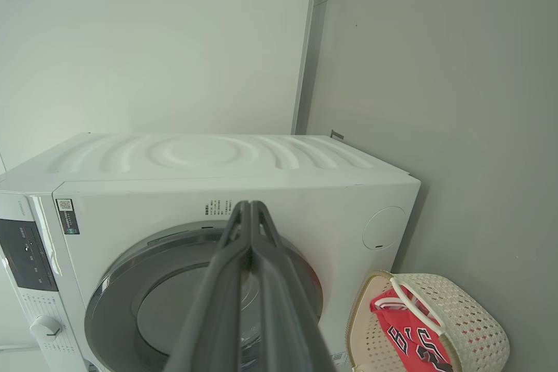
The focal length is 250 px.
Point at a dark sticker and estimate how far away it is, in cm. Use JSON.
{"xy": [65, 207], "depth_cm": 37.8}
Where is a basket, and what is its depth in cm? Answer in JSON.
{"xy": [471, 335], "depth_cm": 35.2}
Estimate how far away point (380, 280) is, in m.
0.476
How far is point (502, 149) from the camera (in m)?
0.372
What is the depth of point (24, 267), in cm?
41.7
